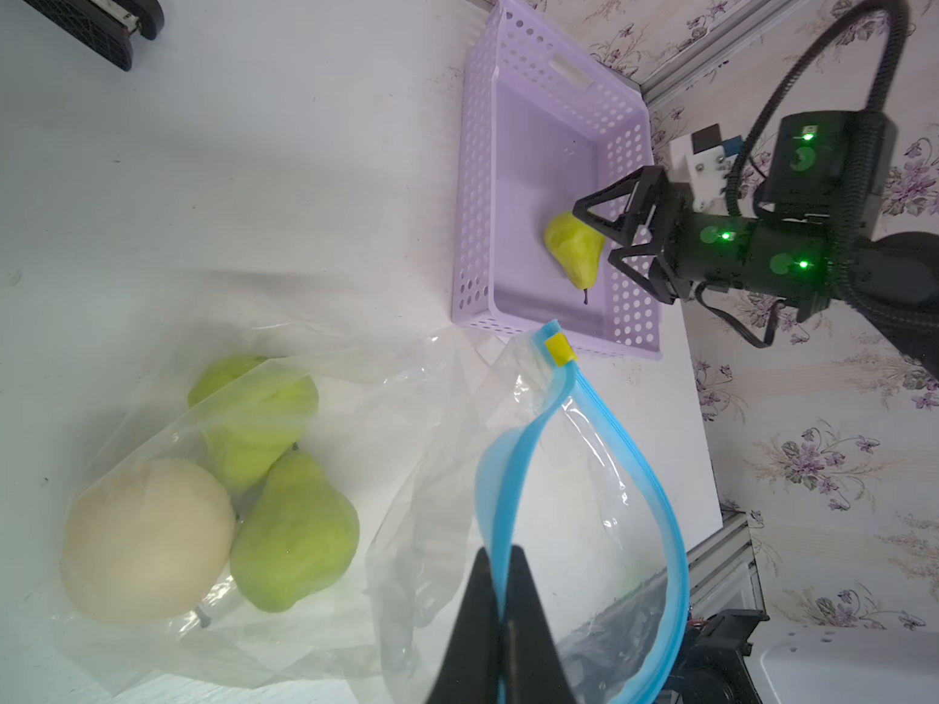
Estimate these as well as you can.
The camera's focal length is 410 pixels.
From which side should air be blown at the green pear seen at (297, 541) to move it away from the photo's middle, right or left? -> right
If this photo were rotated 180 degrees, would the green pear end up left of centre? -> no
